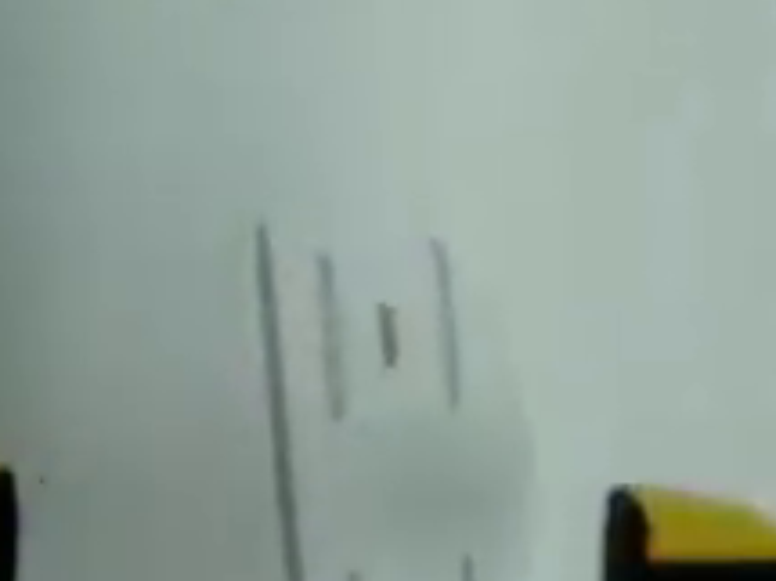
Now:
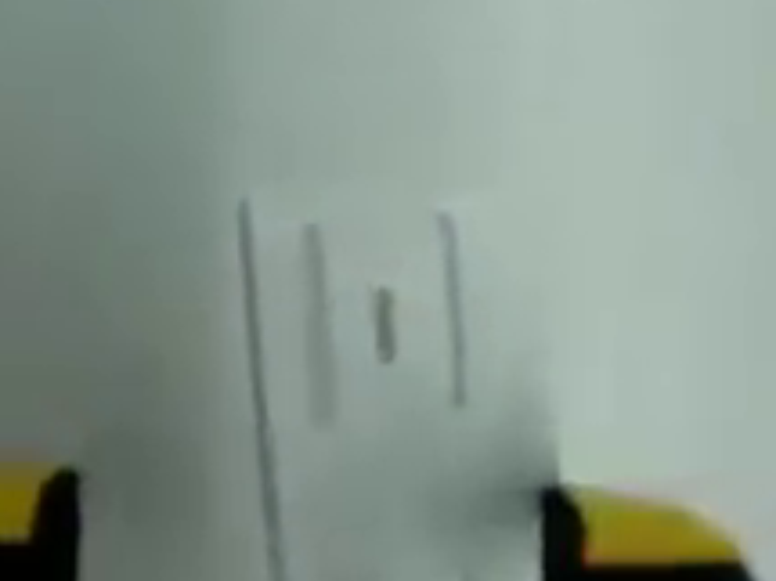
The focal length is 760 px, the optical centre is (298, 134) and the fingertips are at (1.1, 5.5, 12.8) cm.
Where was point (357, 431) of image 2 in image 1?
[368, 431]
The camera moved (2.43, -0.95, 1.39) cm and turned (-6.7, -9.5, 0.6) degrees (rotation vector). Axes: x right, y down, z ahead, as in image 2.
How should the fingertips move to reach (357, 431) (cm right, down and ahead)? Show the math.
Same point in image 1: (368, 431)
Lens distortion: significant, but it mostly cancels in the depth
With the camera's turn undone = (368, 431) rotated by (6.7, 9.5, -0.6) degrees = (496, 338)
Parallax in x = 496 - 357 = 139 px
Pixels from centre = 496 - 298 = 198 px
Depth = (focal length · move right - pixels from centre · move ahead) / parallax = (760 · 2.43 - 198 · 1.39) / 139 = (1846.8 - 275.22) / 139 = 1571.58 / 139 = 11.3 cm
Right of the camera ≈ 0.9 cm
Down from the camera ≈ 4.7 cm
Offset = (right, down, depth) - fingertips = (0.9, 4.7, 11.3) - (1.1, 5.5, 12.8) = (-0.2, -0.8, -1.5) cm
Between the fingers? yes
